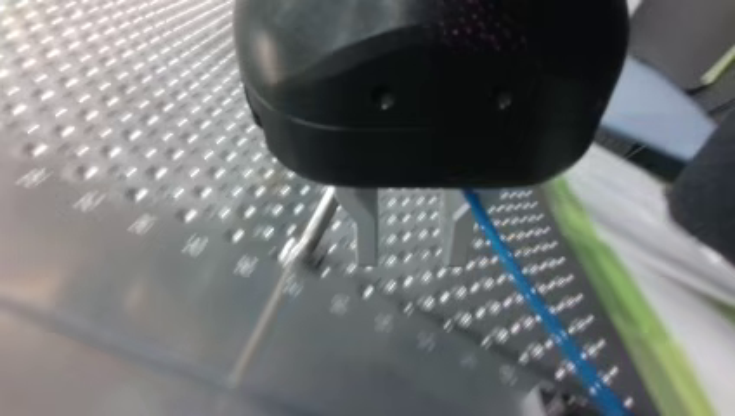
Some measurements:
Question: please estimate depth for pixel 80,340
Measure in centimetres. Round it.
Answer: Approx. 14 cm.

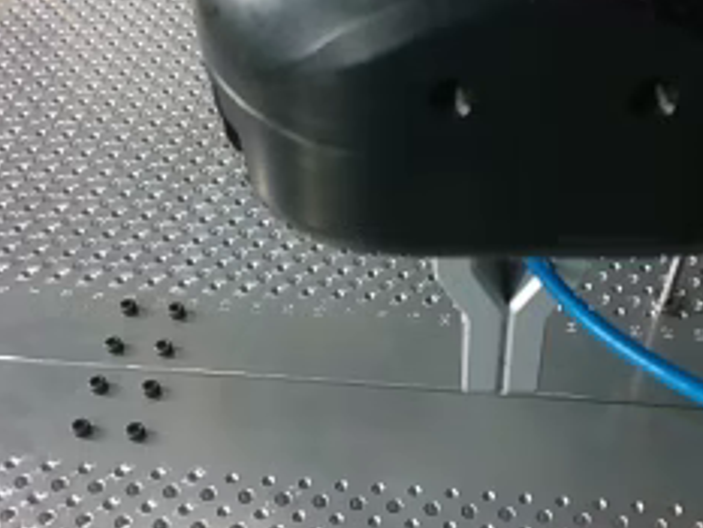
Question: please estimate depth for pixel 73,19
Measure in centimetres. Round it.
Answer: Approx. 82 cm.

